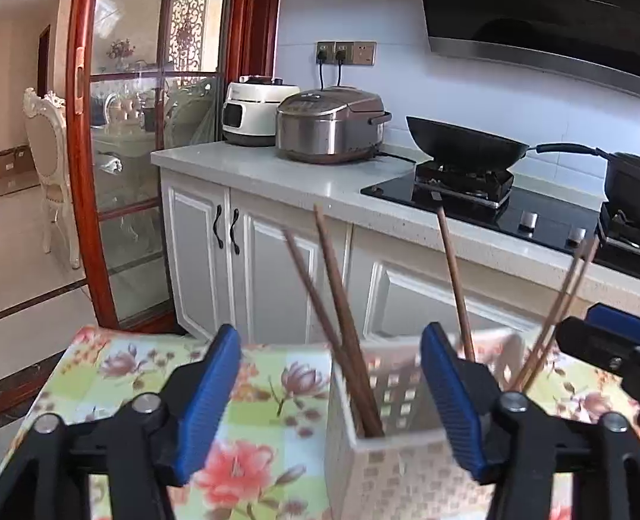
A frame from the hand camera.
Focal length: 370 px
### Roughly how far is pixel x=95, y=66 from pixel x=159, y=28 in the actual scene in centimeters?
29.7

### Roughly how far is pixel x=164, y=125 from pixel x=539, y=398 in the actual scene in centimeters?
144.4

### Roughly how far is pixel x=63, y=176 from pixel x=507, y=218 in the actual scene in centimeters?
217.6

### What's the camera depth reading for pixel x=59, y=48 in centimeters?
309.4

### What is the depth value of pixel x=63, y=176 in centimeters?
171.1

### So how much further back is pixel x=164, y=125 than pixel x=539, y=398, then in centimeters?
91.4

### Need to know how much deeper pixel x=159, y=28 is than pixel x=507, y=218. (Unit: centimeters)
40.7

### Under 60 cm from the camera, pixel x=95, y=66? Write 1 for yes and 0 for no.
0

